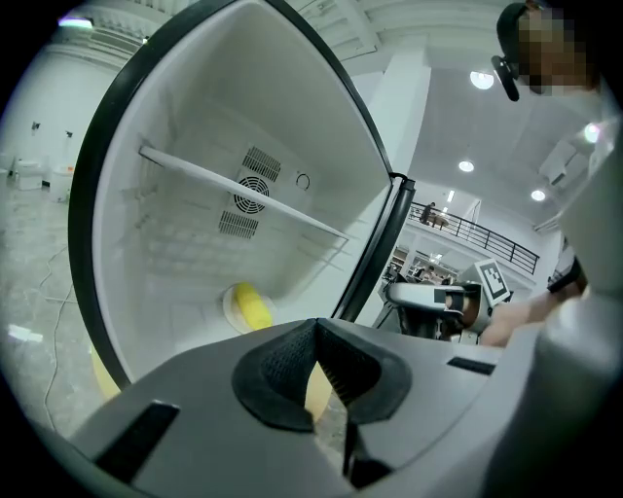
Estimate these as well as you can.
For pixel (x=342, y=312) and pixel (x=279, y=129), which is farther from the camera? pixel (x=342, y=312)
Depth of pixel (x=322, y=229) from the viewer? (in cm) 24.9
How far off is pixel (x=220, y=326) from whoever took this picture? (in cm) 23.5
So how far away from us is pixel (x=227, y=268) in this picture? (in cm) 32.5
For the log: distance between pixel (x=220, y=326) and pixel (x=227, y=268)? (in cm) 13.8
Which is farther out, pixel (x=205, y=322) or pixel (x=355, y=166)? pixel (x=355, y=166)
